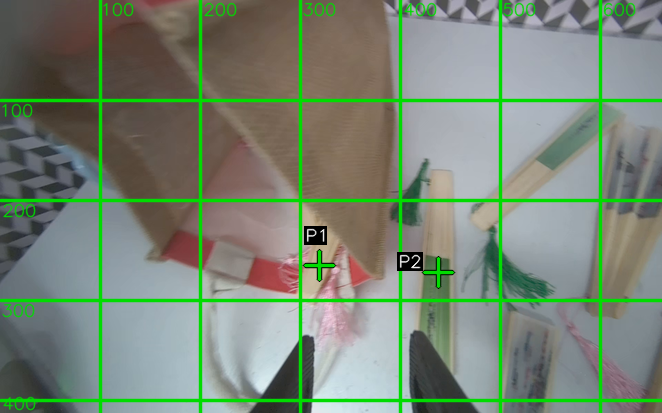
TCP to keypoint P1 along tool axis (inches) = 5
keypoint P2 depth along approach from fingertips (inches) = 5
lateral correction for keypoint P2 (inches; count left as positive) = -4
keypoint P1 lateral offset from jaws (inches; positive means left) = 1
